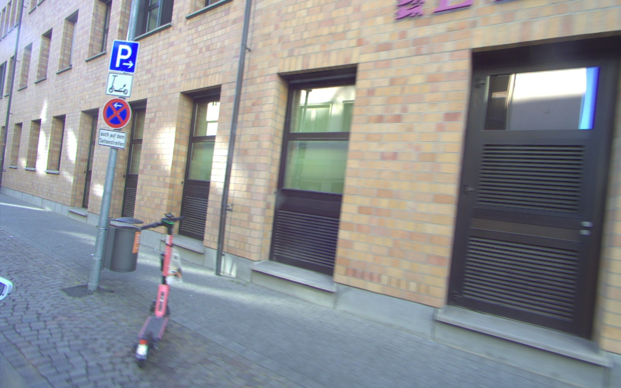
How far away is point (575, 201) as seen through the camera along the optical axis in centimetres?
364

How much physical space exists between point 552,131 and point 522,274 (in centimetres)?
167

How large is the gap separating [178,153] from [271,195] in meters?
3.03

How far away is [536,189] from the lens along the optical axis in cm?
385

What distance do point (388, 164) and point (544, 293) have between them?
2.36 metres

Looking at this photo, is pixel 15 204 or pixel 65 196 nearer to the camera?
pixel 65 196

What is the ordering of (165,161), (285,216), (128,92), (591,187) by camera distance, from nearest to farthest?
(591,187)
(128,92)
(285,216)
(165,161)

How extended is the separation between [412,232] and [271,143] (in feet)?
9.13

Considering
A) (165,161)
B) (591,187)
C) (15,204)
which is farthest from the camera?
(15,204)

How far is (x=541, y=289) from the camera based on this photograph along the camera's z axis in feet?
12.3

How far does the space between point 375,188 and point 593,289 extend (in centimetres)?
263

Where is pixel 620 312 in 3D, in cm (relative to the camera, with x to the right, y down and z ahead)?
(303, 104, 313)

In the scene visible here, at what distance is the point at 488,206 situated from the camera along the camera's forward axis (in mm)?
4096

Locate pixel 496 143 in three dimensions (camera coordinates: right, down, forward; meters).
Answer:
(2.35, -0.73, 4.06)

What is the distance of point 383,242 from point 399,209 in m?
0.49

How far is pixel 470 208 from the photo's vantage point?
13.8ft

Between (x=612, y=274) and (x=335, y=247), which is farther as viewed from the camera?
(x=335, y=247)

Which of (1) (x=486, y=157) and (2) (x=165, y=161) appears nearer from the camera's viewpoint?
(1) (x=486, y=157)

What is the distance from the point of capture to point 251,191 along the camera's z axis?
18.5ft

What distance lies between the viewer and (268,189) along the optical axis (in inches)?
219

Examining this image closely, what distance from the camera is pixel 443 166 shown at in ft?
13.3

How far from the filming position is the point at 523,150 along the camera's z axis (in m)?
3.95

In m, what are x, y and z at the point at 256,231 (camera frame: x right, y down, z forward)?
(-0.94, 0.48, 5.48)
